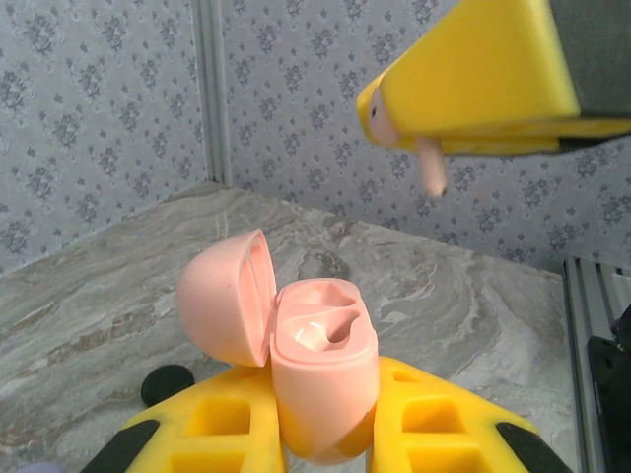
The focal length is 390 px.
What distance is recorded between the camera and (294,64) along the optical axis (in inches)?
28.67

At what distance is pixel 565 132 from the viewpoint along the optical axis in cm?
9.3

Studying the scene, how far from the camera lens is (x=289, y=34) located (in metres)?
0.708

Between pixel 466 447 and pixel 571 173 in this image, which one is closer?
pixel 466 447

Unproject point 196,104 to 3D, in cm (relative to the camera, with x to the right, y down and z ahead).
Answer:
(-26.0, -27.9, 81.2)

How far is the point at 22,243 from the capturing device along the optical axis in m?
0.565

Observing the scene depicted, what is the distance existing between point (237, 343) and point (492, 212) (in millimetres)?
693

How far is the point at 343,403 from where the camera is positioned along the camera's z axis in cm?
6.5

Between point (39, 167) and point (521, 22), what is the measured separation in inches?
26.19

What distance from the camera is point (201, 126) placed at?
2.765 ft

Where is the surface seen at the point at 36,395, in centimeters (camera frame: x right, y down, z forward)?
(-27.5, 15.4, 37.2)

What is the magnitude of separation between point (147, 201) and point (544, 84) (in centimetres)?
78.2

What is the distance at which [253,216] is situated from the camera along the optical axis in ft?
2.360

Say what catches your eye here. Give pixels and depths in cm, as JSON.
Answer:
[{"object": "hinged lid", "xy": [225, 296], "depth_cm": 6.5}, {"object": "pinkish earbud", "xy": [431, 168], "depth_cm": 9.8}, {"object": "open socket", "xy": [340, 330], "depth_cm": 7.9}, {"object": "pink charging case", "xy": [323, 379], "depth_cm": 6.4}]

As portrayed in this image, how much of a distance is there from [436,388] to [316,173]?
0.753m

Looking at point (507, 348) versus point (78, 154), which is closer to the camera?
point (507, 348)

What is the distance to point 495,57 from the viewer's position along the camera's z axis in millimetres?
80

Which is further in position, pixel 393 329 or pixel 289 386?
pixel 393 329
